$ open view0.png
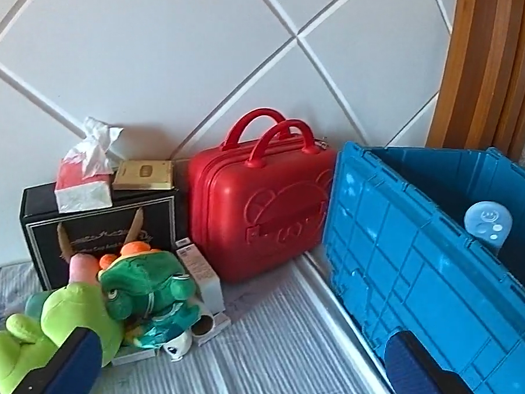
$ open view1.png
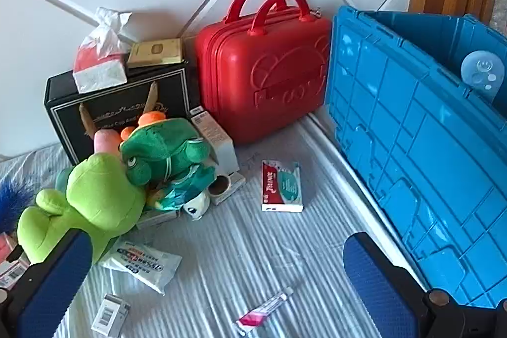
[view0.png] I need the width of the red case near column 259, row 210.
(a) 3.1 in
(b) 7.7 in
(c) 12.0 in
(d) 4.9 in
c
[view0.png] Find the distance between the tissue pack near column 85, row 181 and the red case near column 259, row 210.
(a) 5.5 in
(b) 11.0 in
b
